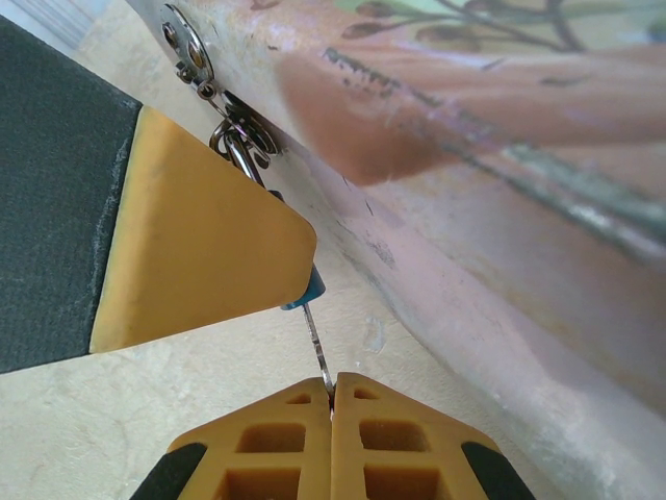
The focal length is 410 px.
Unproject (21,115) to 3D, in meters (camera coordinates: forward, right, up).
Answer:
(0.053, -0.040, 0.017)

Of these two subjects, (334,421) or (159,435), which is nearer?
(334,421)

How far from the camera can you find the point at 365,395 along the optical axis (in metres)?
0.082

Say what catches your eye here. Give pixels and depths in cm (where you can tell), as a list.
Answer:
- key (318,349)
- padlock (311,285): 8.6 cm

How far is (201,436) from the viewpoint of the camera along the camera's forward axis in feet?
0.218

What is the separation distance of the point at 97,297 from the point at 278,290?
0.100 ft

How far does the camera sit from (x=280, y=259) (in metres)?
0.077

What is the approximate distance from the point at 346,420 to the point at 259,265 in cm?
3.1

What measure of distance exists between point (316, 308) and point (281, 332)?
0.067 ft

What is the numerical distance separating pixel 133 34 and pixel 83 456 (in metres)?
0.401

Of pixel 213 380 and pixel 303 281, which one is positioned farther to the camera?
pixel 213 380

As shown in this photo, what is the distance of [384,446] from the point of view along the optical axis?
0.245 feet

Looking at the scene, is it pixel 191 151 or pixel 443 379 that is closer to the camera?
pixel 191 151

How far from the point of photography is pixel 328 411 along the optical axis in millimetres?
74

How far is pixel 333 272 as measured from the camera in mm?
185

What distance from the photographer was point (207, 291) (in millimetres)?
66

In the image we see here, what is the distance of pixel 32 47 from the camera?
0.053 meters

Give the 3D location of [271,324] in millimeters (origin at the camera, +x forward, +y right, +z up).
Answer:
(191, -28, -36)
